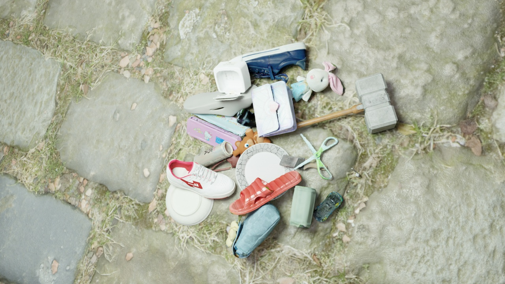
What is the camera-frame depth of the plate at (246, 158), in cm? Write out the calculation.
Edges: (235, 173), (288, 153)
Real span across the view ≈ 18.3 cm
Span in pixels = sqrt((288 - 235)^2 + (173 - 153)^2) = 57 px
Focal length ≈ 360 px
Depth = focal length * real span / span in pixels = 360 * 18.3 / 57 = 115.6 cm
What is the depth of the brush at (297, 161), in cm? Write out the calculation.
Edges: (280, 160), (316, 166)
Real span across the view ≈ 11.7 cm
Span in pixels = sqrt((316 - 280)^2 + (166 - 160)^2) = 36 px
Depth = focal length * real span / span in pixels = 360 * 11.7 / 36 = 117.0 cm
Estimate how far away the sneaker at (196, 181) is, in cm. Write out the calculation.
Edges: (167, 167), (234, 192)
Real span across the view ≈ 23.5 cm
Span in pixels = sqrt((234 - 167)^2 + (192 - 167)^2) = 72 px
Depth = focal length * real span / span in pixels = 360 * 23.5 / 72 = 117.5 cm
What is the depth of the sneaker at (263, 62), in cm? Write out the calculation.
Edges: (230, 60), (304, 44)
Real span across the view ≈ 26.0 cm
Span in pixels = sqrt((304 - 230)^2 + (60 - 44)^2) = 76 px
Depth = focal length * real span / span in pixels = 360 * 26.0 / 76 = 123.2 cm
